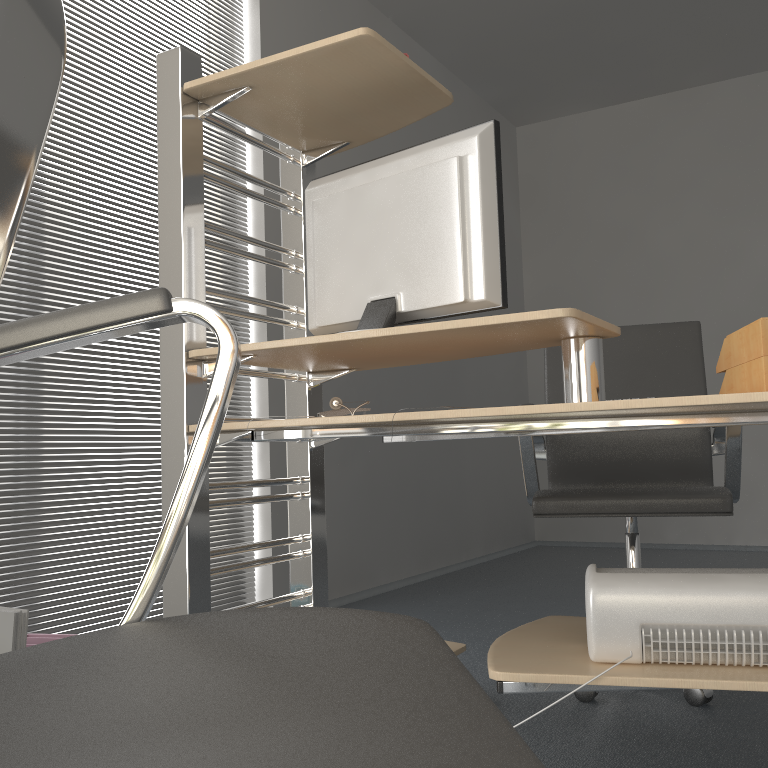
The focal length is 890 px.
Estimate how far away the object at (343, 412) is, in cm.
221.9
